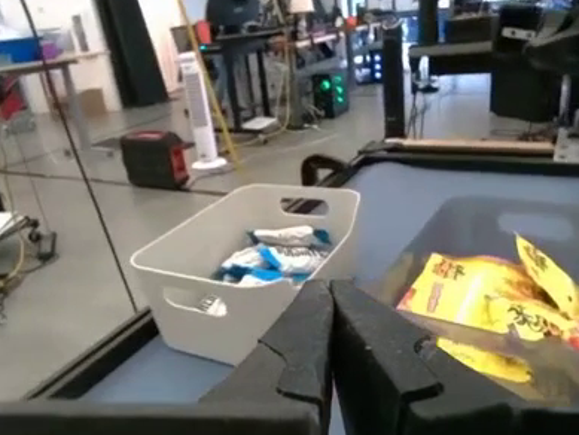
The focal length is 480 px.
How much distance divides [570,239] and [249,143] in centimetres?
385.9

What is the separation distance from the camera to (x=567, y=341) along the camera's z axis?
28.1 cm

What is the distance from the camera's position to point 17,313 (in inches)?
83.16

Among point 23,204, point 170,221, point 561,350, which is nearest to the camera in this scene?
point 561,350

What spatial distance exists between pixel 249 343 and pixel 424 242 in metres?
0.157

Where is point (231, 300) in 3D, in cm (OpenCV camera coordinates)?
(-4.0, 5.7, 33.3)

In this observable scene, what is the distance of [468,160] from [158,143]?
293.9 centimetres

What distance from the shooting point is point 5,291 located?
7.615ft

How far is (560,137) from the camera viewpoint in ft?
2.478

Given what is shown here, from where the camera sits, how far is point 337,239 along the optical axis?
487mm

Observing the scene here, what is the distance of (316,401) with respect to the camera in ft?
0.192

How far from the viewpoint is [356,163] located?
0.775m

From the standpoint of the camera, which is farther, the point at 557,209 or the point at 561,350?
the point at 557,209

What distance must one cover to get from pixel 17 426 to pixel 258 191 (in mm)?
488

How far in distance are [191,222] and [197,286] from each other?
0.392ft

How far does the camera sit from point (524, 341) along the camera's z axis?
241mm

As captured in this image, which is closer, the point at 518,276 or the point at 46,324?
the point at 518,276

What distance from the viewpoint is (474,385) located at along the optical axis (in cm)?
6.1

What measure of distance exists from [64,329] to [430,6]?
1774mm

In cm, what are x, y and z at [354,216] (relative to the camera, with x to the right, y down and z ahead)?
(6.0, 0.0, 44.6)

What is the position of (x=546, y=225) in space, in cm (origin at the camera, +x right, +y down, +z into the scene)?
(21.0, 0.7, 39.3)

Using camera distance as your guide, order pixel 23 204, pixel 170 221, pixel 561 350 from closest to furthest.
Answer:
pixel 561 350 < pixel 170 221 < pixel 23 204

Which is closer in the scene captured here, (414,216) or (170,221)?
(414,216)
